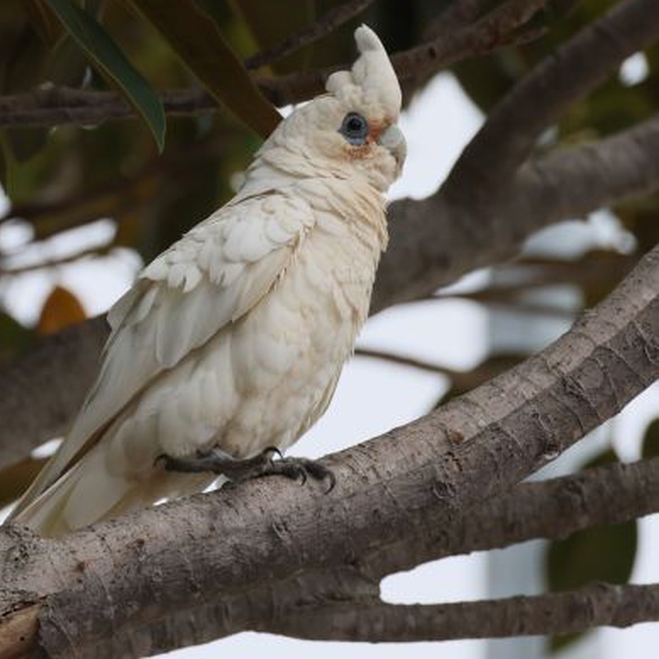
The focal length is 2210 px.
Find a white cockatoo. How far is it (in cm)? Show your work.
Position in the image: (239, 315)
Edge pixels: (56, 534), (397, 82)
Apparent size = √((397 - 56)² + (534 - 82)²) = 566 px
Real size ≈ 35.5 cm
Distance from the camera = focal length · real size / apparent size = 2210 · 35.5 / 566 = 138.6 cm
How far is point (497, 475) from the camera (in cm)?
126.3
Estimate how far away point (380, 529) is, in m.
1.257
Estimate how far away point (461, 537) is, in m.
1.480
